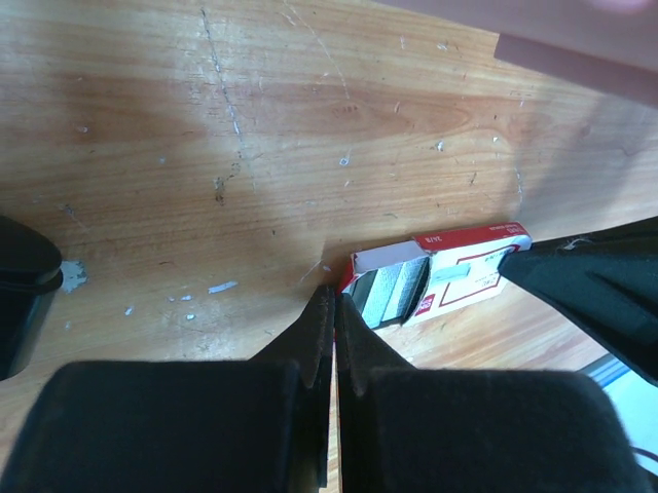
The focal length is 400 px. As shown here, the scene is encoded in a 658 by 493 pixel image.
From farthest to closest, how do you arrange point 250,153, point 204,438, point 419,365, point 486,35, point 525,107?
1. point 419,365
2. point 525,107
3. point 486,35
4. point 250,153
5. point 204,438

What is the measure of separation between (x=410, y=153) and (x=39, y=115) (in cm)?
10.3

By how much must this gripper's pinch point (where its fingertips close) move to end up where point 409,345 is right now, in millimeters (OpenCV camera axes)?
(39, 31, 57)

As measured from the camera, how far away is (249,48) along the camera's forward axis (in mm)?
93

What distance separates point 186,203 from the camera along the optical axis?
0.105 m

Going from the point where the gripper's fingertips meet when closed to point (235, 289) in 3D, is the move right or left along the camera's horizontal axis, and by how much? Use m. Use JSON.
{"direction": "left", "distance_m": 0.031}

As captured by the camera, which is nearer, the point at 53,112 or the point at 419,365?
the point at 53,112

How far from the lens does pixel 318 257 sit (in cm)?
14.0

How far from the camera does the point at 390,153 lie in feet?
0.434

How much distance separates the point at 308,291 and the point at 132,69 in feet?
0.291

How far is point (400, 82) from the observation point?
12.0 centimetres

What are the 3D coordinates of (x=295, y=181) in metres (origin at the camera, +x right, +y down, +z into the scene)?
(-0.012, -0.020, 0.119)

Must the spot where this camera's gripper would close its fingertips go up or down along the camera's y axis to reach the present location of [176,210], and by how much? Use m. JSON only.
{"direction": "up", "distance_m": 0.029}

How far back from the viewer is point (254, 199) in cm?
11.5

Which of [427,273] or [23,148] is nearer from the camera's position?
[23,148]

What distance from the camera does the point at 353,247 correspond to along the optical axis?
146 millimetres

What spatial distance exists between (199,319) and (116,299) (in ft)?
0.086

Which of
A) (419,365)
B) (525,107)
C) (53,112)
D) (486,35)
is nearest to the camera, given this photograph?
(53,112)

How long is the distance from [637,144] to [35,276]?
0.912 feet

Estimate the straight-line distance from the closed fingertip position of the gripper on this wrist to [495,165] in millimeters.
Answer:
87

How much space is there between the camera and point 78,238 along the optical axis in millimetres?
95

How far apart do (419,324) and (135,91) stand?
0.160 metres

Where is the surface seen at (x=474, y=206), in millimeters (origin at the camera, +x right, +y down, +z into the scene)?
(60, -19, 172)

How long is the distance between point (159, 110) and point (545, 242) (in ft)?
0.569

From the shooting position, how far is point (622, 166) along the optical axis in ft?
0.746

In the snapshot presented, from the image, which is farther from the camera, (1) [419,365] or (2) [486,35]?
(1) [419,365]

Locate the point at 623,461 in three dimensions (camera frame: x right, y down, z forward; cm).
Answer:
(2.2, 1.6, 3.0)
